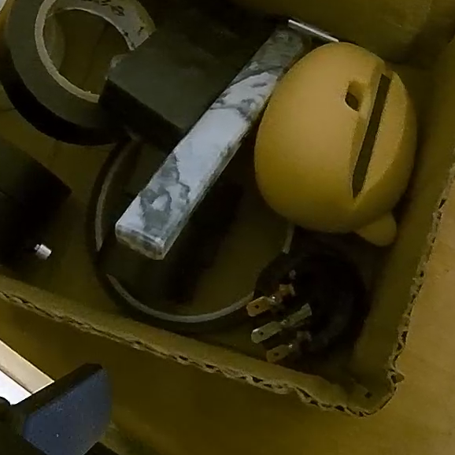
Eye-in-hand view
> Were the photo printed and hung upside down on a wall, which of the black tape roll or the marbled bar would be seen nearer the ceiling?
the marbled bar
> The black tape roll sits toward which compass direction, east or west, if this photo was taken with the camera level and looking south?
east
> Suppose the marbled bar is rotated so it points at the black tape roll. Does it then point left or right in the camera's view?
left
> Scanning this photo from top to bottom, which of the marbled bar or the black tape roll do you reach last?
the marbled bar
